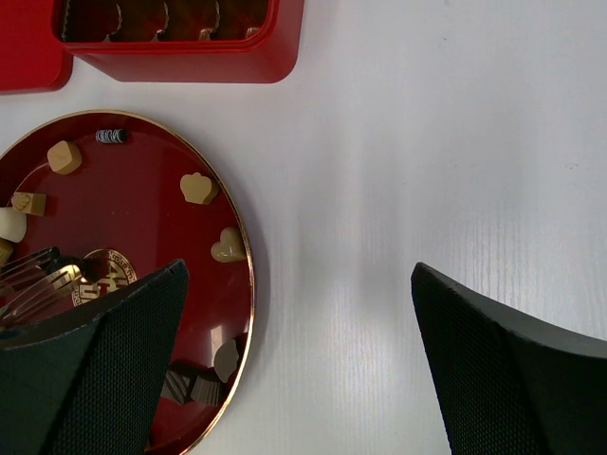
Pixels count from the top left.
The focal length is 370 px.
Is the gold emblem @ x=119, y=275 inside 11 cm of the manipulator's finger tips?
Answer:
Nope
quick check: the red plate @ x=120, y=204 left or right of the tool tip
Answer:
Easy: left.
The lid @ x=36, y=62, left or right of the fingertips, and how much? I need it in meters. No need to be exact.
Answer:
0.26 m left to line up with the lid @ x=36, y=62.
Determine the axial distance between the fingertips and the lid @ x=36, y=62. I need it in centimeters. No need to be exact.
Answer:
Looks like 26 cm.
